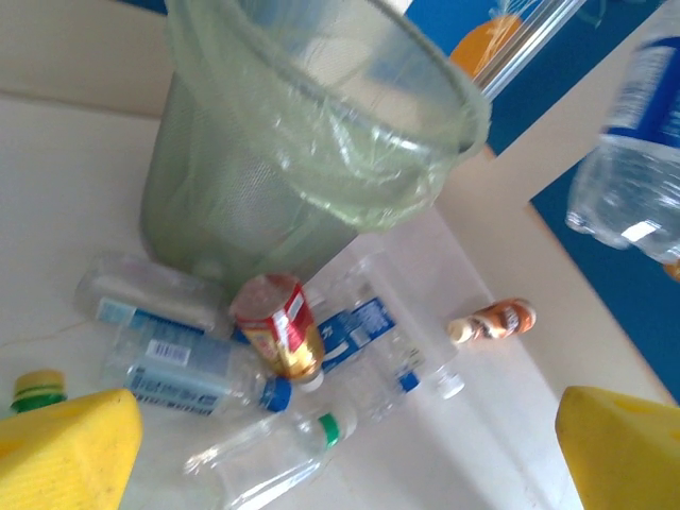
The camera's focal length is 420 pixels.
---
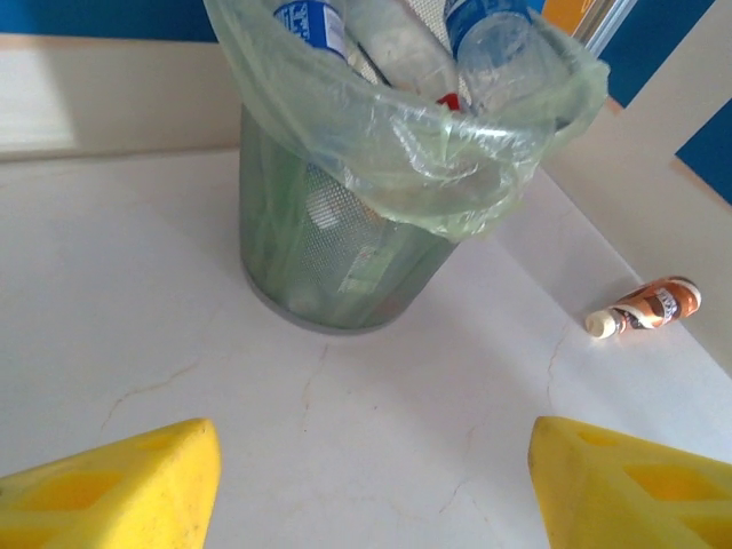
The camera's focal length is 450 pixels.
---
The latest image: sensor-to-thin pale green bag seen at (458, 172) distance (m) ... 0.264
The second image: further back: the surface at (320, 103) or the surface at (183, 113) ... surface at (183, 113)
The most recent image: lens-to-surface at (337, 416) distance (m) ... 0.416
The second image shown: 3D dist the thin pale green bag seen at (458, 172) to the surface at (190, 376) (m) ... 0.293
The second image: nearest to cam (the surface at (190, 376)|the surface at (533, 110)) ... surface at (533, 110)
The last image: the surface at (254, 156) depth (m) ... 0.343
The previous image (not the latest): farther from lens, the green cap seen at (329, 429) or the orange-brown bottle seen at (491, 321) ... orange-brown bottle
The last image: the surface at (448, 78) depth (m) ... 0.390
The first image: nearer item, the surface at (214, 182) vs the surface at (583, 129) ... surface at (214, 182)
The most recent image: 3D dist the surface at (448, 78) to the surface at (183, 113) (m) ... 0.342
